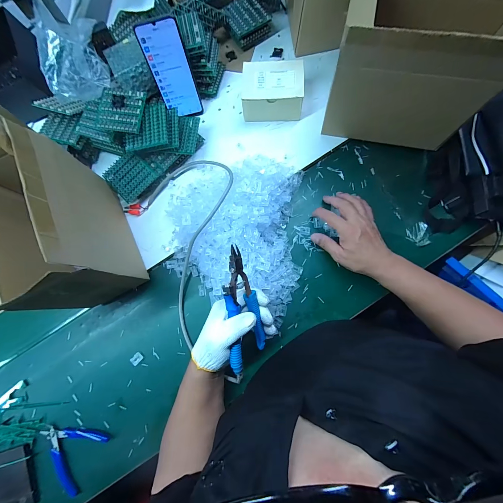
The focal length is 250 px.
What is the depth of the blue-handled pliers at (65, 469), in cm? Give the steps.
Edge pixels: (39, 434), (109, 434)
Actual size across the line of sight ≈ 12.4 cm
Size in the image = 109 - 39 = 70 px
Distance = focal length · actual size / size in the image = 250 · 12.4 / 70 = 44.3 cm
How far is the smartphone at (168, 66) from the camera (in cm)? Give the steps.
Edge pixels: (153, 20), (183, 116)
Actual size across the line of sight ≈ 19.8 cm
Size in the image = √((183 - 153)² + (116 - 20)²) = 101 px
Distance = focal length · actual size / size in the image = 250 · 19.8 / 101 = 49.0 cm
